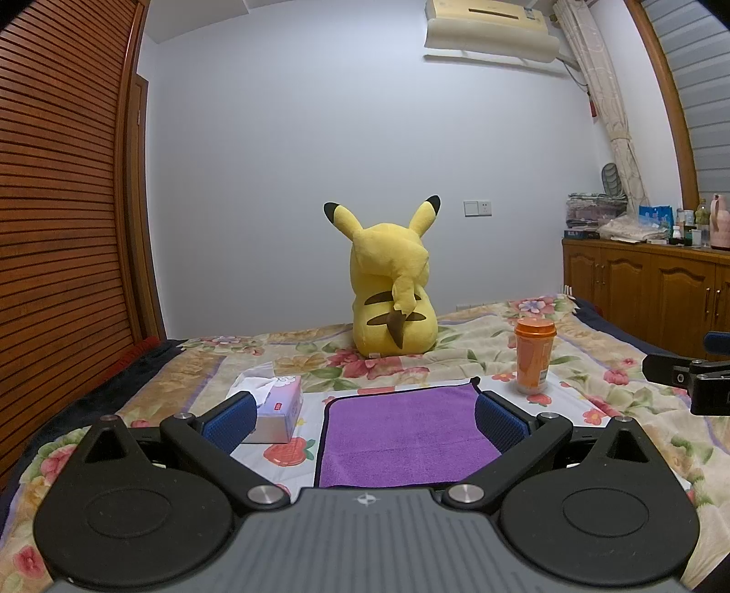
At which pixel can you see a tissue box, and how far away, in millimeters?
(274, 411), 494 millimeters

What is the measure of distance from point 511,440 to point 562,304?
1199 mm

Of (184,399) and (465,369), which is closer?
(184,399)

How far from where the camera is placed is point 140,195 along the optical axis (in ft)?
5.200

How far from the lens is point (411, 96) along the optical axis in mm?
1659

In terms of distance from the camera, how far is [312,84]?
63.27 inches

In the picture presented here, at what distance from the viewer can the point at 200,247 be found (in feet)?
5.837

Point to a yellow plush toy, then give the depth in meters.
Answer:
(393, 292), 0.852 meters

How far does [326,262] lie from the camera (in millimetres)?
1846

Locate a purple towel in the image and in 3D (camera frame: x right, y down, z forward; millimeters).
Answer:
(406, 434), at (58, 182, 499)

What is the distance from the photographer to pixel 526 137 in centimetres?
172.8

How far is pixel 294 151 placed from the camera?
1.697m

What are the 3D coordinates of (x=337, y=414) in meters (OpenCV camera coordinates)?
(-0.055, 0.174, 0.577)

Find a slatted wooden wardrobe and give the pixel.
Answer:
(59, 228)

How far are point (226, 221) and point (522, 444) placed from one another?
196.7 cm

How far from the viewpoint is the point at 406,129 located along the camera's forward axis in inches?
67.17

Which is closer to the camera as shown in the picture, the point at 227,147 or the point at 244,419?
the point at 244,419

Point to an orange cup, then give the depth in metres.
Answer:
[534, 356], 0.556 metres

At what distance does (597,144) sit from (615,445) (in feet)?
8.260

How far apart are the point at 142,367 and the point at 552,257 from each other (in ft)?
7.118

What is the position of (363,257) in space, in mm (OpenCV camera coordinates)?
(-14, -148, 849)

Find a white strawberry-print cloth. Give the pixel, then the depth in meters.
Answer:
(292,456), 0.464 meters

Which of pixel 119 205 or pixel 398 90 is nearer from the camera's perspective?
pixel 119 205
